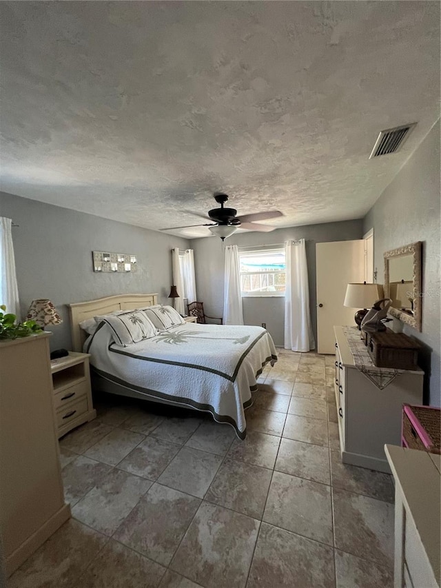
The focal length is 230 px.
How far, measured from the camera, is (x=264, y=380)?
333 cm

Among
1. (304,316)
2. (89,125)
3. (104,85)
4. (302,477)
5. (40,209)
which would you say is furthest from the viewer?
(304,316)

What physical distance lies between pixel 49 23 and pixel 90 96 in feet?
1.06

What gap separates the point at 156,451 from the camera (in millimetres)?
2025

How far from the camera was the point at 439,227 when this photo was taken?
4.56ft

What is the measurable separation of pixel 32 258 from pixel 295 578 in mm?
3316

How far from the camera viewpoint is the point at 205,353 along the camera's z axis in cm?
240

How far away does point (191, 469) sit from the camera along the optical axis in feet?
5.98

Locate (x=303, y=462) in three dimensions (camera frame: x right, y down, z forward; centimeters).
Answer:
(66, 134, 185)

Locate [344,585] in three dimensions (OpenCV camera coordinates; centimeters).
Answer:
(59, 139, 111)

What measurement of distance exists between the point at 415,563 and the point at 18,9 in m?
2.07

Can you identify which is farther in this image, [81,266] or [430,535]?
[81,266]

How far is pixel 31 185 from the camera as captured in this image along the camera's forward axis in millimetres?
2162

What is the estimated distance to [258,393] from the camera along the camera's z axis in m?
2.96

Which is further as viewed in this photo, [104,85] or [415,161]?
[415,161]

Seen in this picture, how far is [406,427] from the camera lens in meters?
1.34

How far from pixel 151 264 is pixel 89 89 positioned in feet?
10.8

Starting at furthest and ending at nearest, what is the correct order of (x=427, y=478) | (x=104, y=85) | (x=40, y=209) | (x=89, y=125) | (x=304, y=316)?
(x=304, y=316)
(x=40, y=209)
(x=89, y=125)
(x=104, y=85)
(x=427, y=478)

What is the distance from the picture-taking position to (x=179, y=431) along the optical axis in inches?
90.3

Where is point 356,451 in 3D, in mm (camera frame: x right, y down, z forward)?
(1057, 1226, 1811)

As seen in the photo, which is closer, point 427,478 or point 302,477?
point 427,478

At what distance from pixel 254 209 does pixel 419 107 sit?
79.7 inches

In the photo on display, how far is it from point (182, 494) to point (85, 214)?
3274mm
